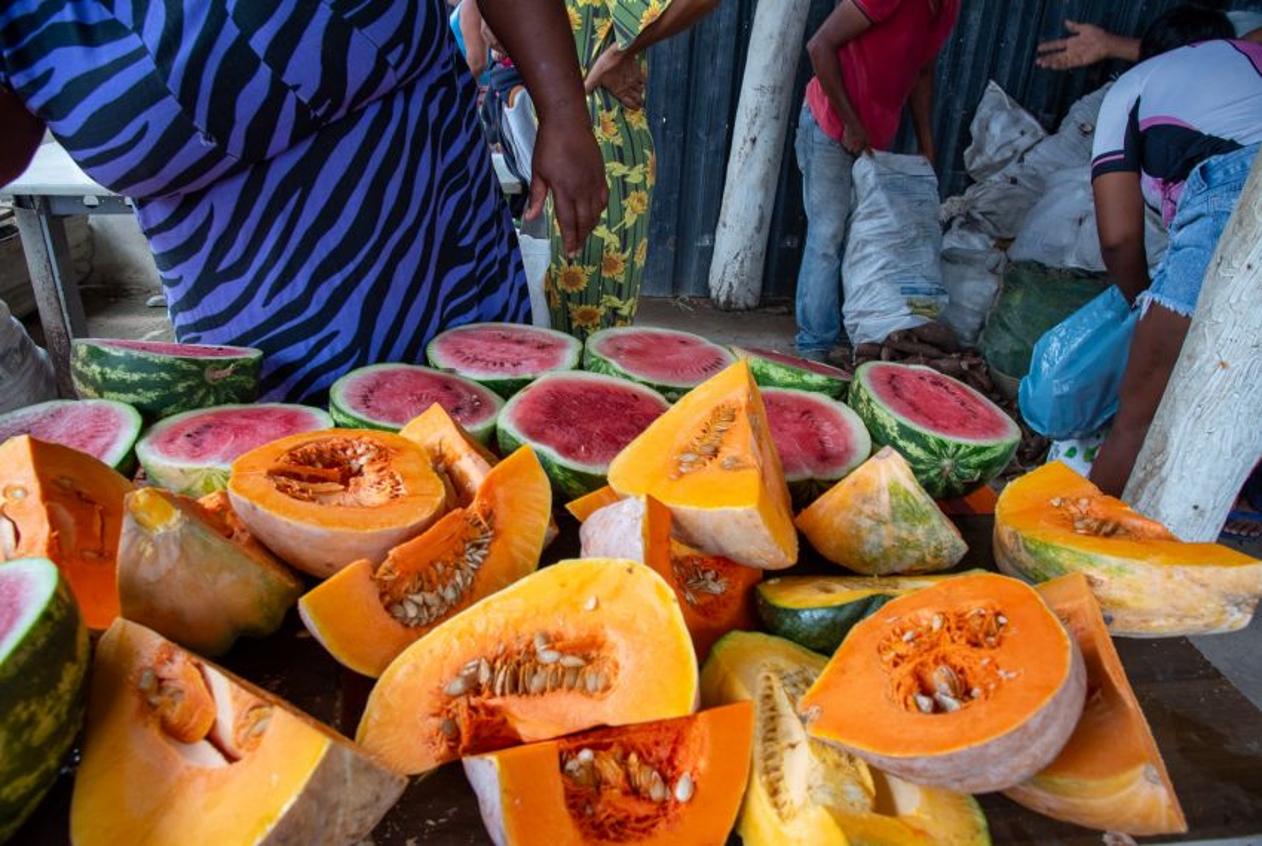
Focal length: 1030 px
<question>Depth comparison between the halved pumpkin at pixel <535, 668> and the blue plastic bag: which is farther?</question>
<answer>The blue plastic bag</answer>
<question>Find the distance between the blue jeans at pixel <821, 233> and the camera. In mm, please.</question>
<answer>3255 millimeters</answer>
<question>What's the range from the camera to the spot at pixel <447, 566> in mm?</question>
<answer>967 millimeters</answer>
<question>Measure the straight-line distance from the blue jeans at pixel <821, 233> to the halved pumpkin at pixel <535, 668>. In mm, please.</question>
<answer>2611 millimeters</answer>
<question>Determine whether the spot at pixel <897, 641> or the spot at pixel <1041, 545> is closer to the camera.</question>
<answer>The spot at pixel <897, 641></answer>
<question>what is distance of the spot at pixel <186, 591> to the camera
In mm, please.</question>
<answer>883 millimeters</answer>
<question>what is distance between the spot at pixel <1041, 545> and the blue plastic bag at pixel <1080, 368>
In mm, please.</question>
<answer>1287 millimeters</answer>
